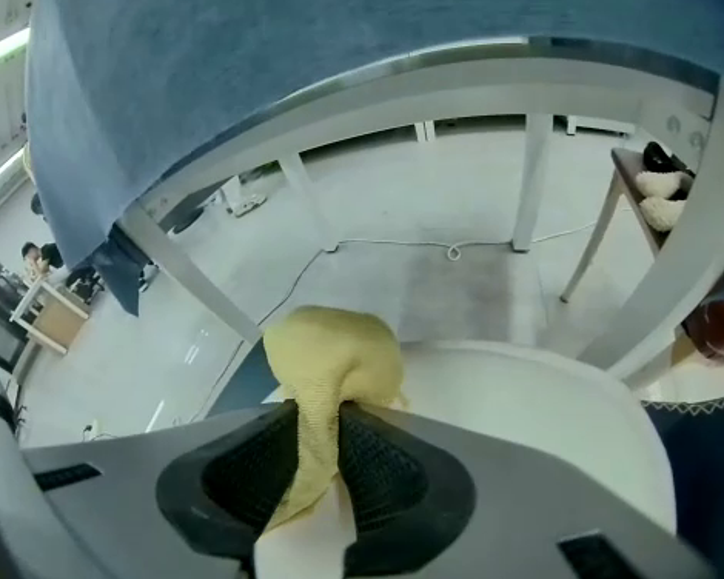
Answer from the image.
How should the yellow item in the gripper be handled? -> Keep a firm but gentle grip on it, since it is soft and could slip or snag.
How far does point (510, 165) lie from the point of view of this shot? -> 1.029 m.
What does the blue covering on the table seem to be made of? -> It seems to be made of fabric.
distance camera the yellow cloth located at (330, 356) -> 0.109 m.
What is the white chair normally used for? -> Sitting on
